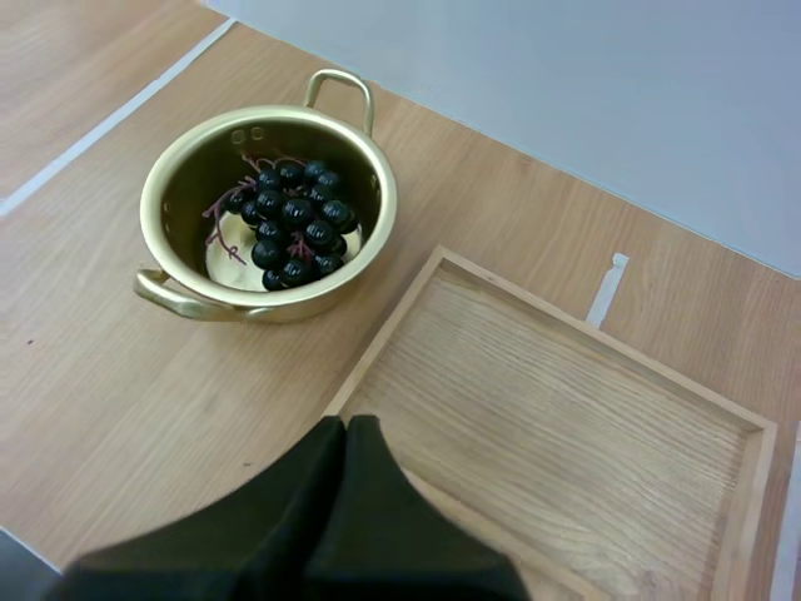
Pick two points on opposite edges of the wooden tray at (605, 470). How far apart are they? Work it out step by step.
Physical size: about 26.0 cm
Edge pixels: (363, 355), (748, 561)
Size in pixels = sqrt((748 - 363)^2 + (561 - 355)^2) = 437 px
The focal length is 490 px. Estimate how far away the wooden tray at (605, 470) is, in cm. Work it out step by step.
Depth = focal length * physical size / size in pixels = 490 * 26.0 / 437 = 29.2 cm
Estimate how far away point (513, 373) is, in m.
0.340
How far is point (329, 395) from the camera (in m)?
0.334
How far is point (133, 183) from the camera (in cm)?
40.2
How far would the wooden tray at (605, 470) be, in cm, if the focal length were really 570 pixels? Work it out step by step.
Depth = focal length * physical size / size in pixels = 570 * 26.0 / 437 = 33.9 cm
